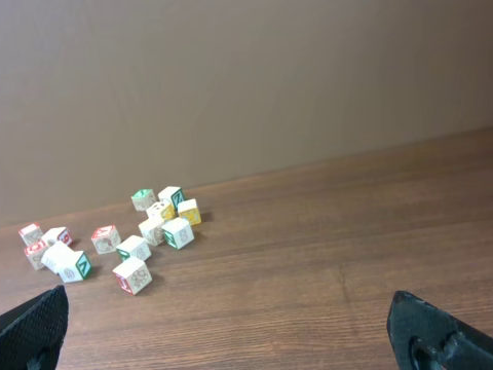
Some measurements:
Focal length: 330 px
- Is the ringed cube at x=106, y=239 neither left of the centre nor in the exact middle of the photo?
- no
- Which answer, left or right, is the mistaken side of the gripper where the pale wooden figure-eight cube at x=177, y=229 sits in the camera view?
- right
